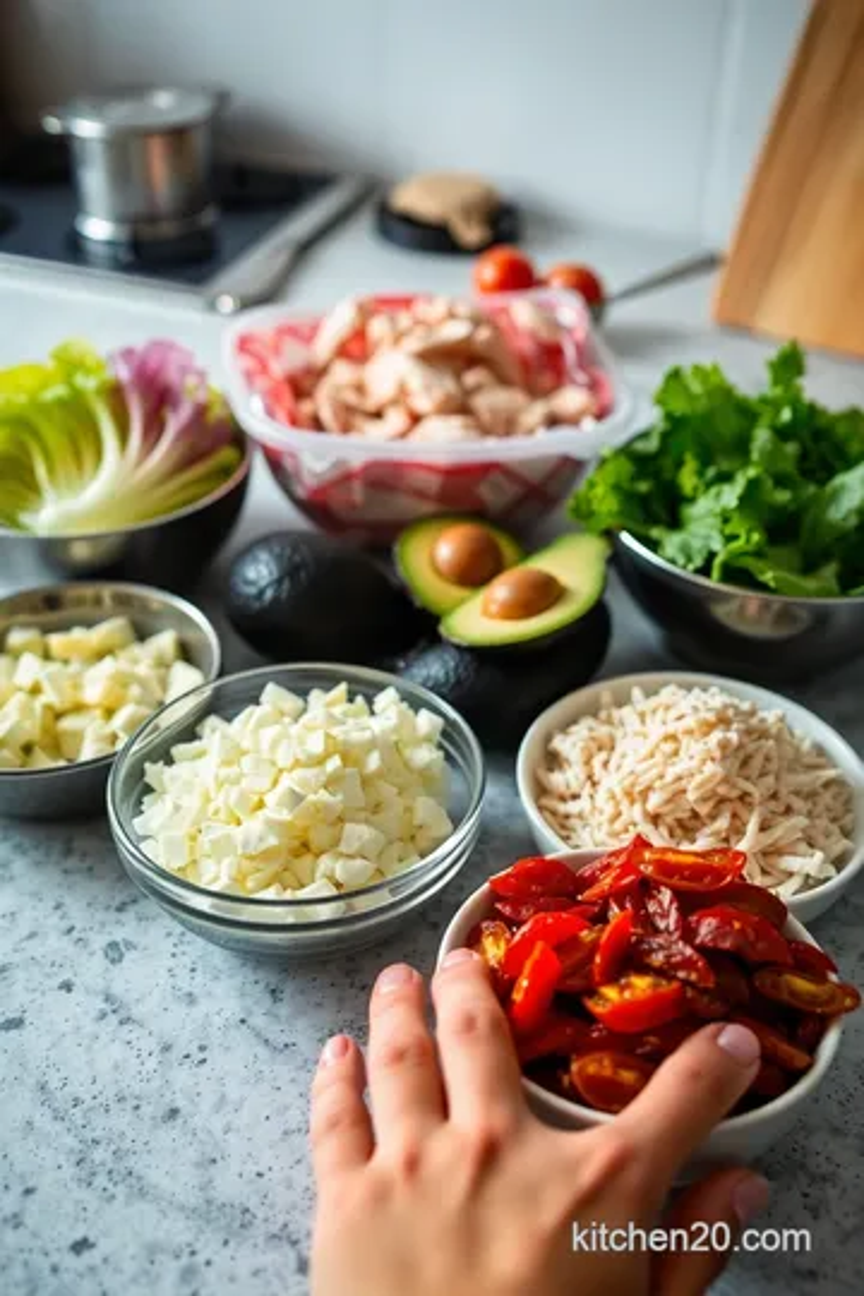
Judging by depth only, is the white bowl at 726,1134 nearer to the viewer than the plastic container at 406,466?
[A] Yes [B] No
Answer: A
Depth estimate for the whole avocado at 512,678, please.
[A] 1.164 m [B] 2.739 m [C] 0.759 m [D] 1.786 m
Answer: C
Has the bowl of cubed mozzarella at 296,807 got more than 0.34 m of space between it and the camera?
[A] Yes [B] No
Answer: A
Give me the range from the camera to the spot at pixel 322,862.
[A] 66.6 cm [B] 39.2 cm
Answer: A
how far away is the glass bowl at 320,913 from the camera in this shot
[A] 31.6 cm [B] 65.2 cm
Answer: B
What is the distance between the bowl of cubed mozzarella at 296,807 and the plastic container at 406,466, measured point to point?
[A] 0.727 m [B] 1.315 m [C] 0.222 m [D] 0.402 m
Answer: C
